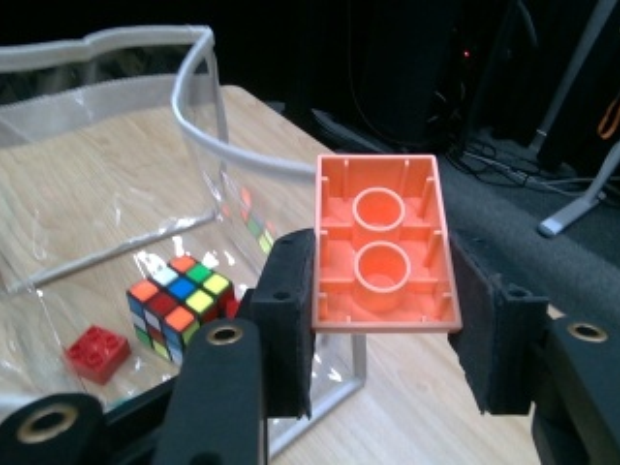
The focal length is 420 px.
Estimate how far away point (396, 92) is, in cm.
169.8
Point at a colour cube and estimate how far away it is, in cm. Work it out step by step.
Location: (183, 297)
Edges: (140, 339), (214, 271)
Size in the image = sqrt((214 - 140)^2 + (339 - 271)^2) = 100 px
Actual size: about 7.9 cm
Distance = focal length * actual size / size in the image = 420 * 7.9 / 100 = 33.2 cm
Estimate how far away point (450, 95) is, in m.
1.91
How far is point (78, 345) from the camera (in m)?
0.30
